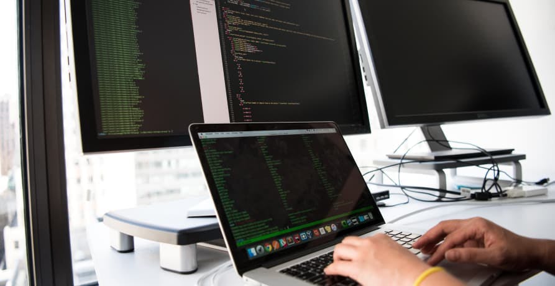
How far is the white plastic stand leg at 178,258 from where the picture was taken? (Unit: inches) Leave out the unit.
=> 26.2
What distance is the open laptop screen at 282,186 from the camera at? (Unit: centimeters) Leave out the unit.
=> 68.0
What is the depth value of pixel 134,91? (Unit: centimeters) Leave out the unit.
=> 73.2
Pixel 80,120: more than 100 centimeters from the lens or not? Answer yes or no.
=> No.
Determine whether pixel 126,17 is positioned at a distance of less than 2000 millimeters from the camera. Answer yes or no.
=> Yes.
